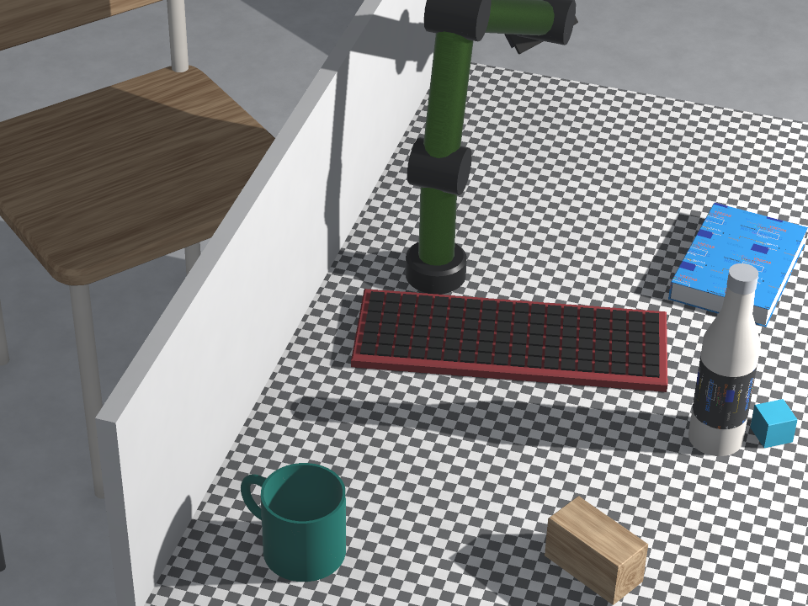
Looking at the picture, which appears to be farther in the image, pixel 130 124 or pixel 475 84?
pixel 130 124

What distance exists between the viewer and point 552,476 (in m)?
1.998

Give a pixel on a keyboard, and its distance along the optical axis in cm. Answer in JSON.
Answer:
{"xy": [512, 340], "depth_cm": 214.8}

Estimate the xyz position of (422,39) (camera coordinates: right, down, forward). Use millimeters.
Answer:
(25, -351, 2490)

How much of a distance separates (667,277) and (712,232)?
84mm

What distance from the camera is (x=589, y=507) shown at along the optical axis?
188.4 cm

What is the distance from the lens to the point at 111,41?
157.99 inches

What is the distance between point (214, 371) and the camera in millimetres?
1913

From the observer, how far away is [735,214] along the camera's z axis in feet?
7.618

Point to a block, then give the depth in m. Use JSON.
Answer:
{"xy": [596, 550], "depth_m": 1.840}

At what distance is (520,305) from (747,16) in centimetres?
214.6

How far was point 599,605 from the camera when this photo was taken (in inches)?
73.17

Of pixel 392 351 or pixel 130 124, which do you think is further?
pixel 130 124

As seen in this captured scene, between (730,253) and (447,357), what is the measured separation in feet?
1.287

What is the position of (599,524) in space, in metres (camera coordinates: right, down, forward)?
(0.196, 0.222, 1.867)

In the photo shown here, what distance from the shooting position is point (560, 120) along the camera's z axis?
252.5cm

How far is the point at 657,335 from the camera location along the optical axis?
215.5 centimetres

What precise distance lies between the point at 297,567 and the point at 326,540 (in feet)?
0.143

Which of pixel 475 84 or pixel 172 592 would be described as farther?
pixel 475 84
